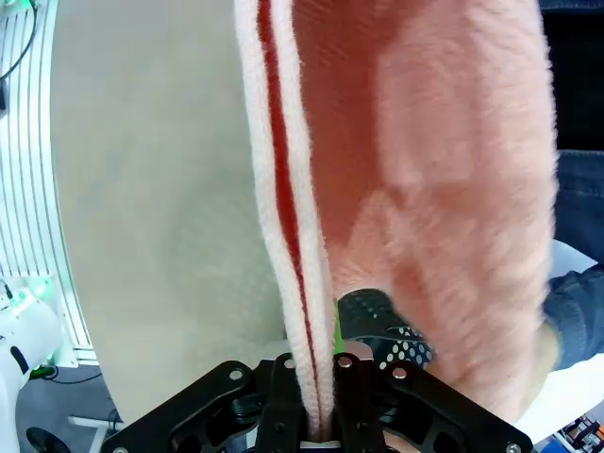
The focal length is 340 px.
1. Depth reading at the spot at [568, 373]?
78.2cm
2. i need the depth for the spot at [121, 350]
52.8cm
3. Tell me the distance from the camera to the spot at [272, 338].
57.0cm
4. Can you tell how far the spot at [218, 169] is from the camera?
47.8cm
